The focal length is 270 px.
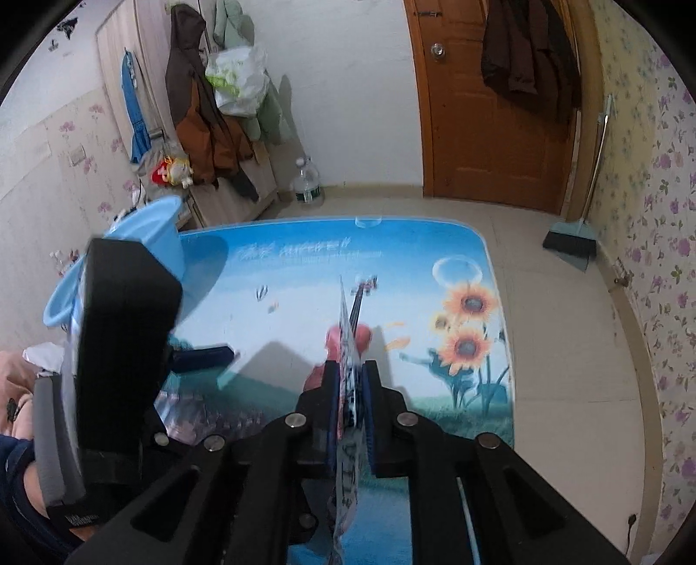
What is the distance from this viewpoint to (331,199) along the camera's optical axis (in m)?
1.65

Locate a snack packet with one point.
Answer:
(348, 343)

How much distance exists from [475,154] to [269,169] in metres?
1.29

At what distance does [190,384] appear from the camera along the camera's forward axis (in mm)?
194

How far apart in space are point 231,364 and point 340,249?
17.1 centimetres

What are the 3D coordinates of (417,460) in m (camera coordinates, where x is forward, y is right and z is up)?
(0.058, 0.018, -0.042)

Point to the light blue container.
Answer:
[148,244]

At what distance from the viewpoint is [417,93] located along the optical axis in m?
1.05

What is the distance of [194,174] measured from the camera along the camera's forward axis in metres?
0.92

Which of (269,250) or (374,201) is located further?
(374,201)

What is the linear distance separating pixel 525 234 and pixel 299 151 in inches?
55.43

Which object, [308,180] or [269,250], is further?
[308,180]

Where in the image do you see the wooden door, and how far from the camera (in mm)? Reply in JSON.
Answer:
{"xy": [492, 131], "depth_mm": 1046}

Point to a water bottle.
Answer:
(308,185)

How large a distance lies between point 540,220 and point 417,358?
1555 millimetres

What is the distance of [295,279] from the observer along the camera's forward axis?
0.27m

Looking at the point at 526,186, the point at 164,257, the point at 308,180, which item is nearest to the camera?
the point at 164,257

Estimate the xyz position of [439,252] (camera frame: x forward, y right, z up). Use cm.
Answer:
(27.1, 9.7, 4.9)

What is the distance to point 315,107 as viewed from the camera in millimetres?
1239

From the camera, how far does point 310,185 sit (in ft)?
5.04

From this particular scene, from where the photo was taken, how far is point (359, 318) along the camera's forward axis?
22.2cm

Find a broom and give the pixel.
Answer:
(574, 235)
